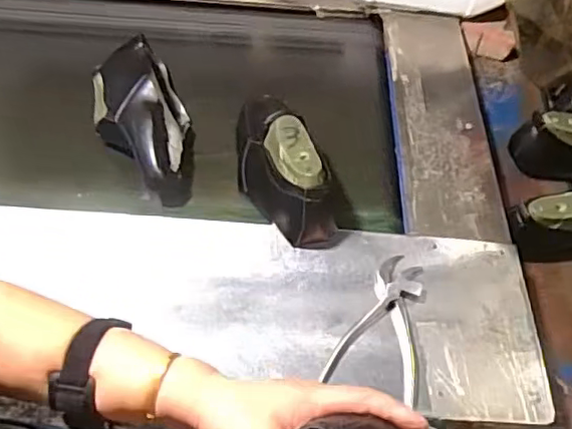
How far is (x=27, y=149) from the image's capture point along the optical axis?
870mm

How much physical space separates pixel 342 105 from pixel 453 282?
13.17 inches

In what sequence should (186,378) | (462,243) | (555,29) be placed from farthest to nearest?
1. (555,29)
2. (462,243)
3. (186,378)

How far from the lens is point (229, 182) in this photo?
0.812 meters

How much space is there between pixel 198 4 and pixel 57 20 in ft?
0.769

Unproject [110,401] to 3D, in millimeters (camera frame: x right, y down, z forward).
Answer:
(-125, 134, 429)

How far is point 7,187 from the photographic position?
32.21 inches

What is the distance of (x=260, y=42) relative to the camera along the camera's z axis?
1.006m

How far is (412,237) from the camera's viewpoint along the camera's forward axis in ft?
2.400

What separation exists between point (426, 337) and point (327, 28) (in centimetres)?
58.4

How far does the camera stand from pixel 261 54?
3.256 ft

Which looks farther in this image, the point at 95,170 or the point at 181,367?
the point at 95,170

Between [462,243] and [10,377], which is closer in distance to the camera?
[10,377]

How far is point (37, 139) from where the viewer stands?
0.879 meters

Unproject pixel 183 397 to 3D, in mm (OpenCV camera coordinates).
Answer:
(-71, 126, 415)

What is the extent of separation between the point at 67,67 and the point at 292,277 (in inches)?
20.95

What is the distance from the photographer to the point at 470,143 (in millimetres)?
857

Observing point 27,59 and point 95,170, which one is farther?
point 27,59

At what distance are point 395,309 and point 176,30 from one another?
610mm

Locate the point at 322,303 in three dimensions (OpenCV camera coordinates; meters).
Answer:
(0.041, 0.100, 0.676)

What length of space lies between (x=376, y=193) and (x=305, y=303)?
207 millimetres

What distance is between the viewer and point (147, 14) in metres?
1.020

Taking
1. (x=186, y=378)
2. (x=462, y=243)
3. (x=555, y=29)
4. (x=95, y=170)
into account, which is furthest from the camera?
(x=555, y=29)
